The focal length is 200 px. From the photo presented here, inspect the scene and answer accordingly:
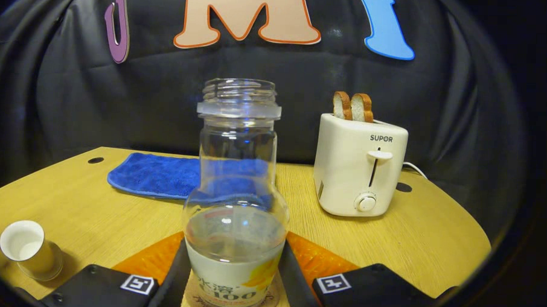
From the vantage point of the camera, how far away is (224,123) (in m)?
0.083

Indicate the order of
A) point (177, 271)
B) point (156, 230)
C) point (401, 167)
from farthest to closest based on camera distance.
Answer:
point (401, 167) > point (156, 230) > point (177, 271)

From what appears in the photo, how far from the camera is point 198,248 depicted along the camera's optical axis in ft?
0.286

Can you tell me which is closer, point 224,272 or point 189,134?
point 224,272

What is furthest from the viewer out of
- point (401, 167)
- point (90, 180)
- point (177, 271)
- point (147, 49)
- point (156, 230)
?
point (147, 49)

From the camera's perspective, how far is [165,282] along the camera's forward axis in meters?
0.064

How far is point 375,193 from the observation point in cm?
24.2

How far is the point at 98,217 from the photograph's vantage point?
0.615 ft

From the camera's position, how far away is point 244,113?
0.270ft

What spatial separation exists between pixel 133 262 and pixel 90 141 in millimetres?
684

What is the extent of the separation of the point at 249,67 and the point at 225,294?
1.386 ft

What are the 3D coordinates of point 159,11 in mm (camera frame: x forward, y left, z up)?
(309, 270, 428)

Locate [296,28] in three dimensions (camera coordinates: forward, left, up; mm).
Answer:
(337, -64, 301)

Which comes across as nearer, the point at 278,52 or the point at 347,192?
the point at 347,192

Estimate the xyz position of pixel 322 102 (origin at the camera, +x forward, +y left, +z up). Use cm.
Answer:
(40.4, -10.9, 12.4)

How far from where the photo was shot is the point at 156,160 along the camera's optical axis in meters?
0.379

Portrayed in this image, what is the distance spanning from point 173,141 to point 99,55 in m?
0.433

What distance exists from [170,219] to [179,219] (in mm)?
13

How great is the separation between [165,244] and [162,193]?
0.644 ft

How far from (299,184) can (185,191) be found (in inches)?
8.53

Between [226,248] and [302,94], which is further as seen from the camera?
[302,94]

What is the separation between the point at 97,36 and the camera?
1.004ft

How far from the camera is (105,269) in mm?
51
